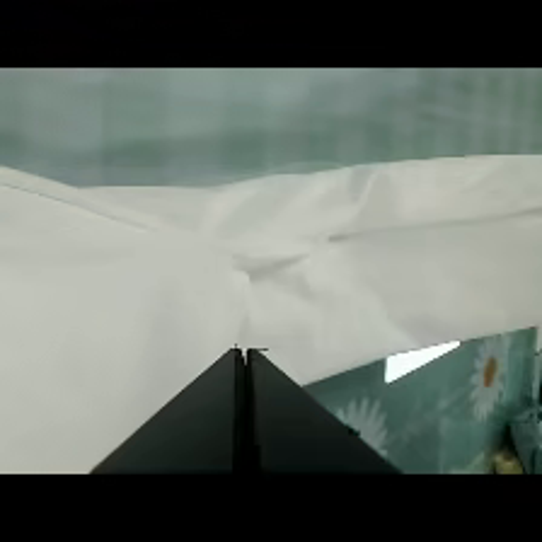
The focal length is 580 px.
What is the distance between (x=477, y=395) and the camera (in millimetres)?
699

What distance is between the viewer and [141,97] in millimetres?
287

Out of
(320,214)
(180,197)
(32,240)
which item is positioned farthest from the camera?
(320,214)

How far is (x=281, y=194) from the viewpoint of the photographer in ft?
1.230

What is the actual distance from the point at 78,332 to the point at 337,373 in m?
0.229

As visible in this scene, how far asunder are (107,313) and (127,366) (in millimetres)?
31

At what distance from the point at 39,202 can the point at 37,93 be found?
4.6 cm

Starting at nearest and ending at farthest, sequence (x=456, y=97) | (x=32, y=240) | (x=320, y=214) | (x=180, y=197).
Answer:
1. (x=32, y=240)
2. (x=180, y=197)
3. (x=320, y=214)
4. (x=456, y=97)

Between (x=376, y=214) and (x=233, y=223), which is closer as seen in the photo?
(x=233, y=223)

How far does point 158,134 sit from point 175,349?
0.379 ft

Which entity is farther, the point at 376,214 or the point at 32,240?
the point at 376,214

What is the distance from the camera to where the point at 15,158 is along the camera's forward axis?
24.5 centimetres

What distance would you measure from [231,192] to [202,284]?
57mm

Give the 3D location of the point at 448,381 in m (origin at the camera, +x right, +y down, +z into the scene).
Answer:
(0.208, 0.107, 0.616)

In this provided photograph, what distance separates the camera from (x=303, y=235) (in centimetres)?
39.4

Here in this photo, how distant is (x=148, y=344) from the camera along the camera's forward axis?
306 millimetres

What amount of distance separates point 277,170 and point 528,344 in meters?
0.619

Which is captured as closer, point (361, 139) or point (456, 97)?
point (361, 139)

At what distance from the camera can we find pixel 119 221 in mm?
287

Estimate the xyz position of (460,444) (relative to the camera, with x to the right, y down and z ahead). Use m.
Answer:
(0.239, 0.188, 0.666)

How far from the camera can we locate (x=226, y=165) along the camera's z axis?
1.099 feet

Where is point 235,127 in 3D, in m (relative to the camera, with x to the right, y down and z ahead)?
(-0.010, -0.089, 0.336)

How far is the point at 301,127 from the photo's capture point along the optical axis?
0.380 meters
